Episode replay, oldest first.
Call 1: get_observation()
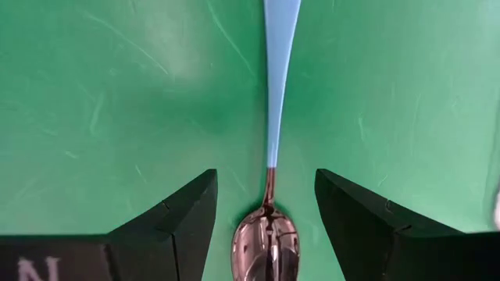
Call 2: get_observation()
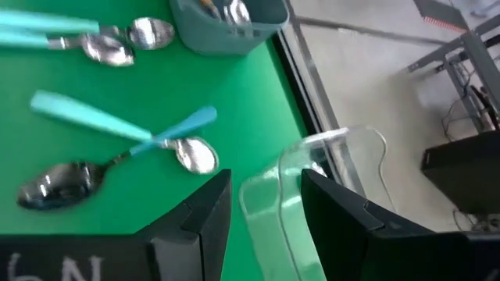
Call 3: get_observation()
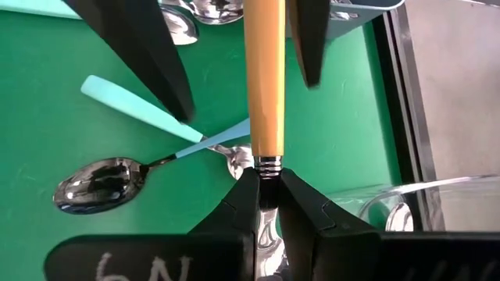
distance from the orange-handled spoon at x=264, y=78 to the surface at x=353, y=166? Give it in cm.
22.5

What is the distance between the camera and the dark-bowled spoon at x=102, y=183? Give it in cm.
19.6

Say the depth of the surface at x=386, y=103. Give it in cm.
31.1

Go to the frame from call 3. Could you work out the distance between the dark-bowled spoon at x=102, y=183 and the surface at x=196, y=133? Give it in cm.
8.6

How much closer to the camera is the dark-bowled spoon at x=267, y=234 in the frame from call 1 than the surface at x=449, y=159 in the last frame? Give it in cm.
129.9

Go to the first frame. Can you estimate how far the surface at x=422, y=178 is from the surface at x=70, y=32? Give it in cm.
20.5

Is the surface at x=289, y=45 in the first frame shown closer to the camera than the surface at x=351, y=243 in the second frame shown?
no

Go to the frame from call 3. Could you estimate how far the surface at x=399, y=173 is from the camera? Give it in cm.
30.2

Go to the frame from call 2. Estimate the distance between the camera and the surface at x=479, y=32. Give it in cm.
200.3

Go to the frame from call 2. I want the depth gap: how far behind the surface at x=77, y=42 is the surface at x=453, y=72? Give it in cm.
204.2

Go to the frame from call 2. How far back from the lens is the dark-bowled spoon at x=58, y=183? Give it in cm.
21.2

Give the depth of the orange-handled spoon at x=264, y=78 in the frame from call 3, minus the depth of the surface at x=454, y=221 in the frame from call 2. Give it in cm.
-188.2

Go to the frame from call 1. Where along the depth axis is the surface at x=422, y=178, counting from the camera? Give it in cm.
15.4

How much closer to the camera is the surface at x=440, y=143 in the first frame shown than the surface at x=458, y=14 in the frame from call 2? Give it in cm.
341.8

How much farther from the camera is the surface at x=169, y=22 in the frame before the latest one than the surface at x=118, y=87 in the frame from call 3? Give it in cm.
12.6

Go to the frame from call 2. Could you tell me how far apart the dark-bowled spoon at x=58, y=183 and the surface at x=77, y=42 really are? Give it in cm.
15.6

